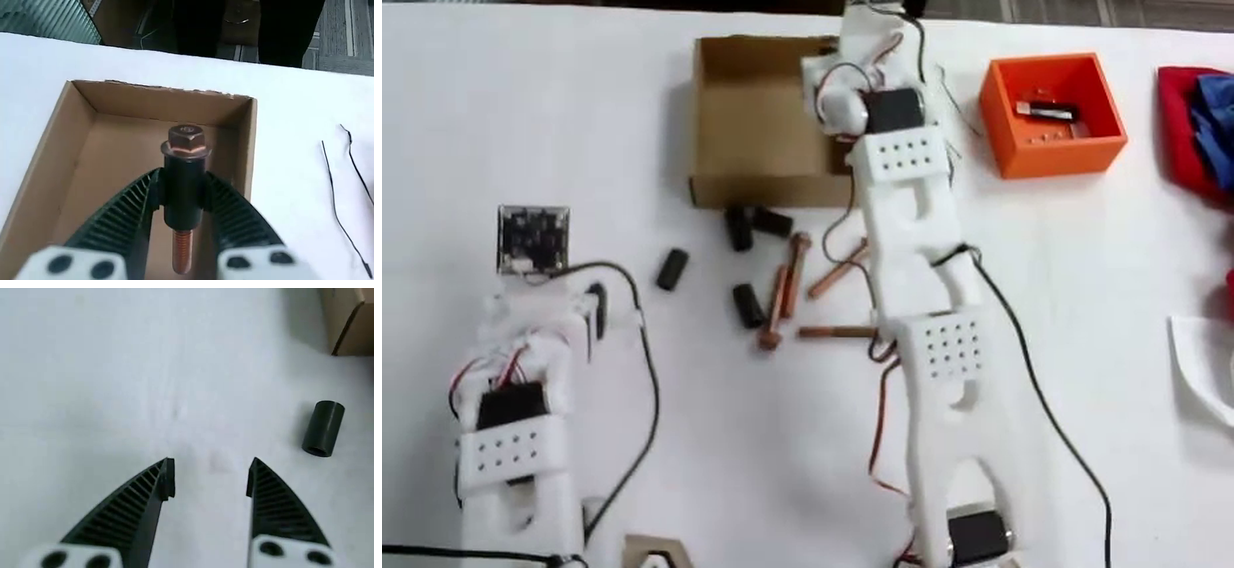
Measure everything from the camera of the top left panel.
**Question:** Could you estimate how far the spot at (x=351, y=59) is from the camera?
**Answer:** 1024 mm

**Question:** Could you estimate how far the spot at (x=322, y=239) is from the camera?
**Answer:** 194 mm

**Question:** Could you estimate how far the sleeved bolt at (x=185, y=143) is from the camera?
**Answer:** 120 mm

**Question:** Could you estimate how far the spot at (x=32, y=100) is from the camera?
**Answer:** 268 mm

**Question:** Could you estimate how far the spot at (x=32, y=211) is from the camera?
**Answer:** 186 mm

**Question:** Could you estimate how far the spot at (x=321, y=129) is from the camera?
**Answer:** 230 mm

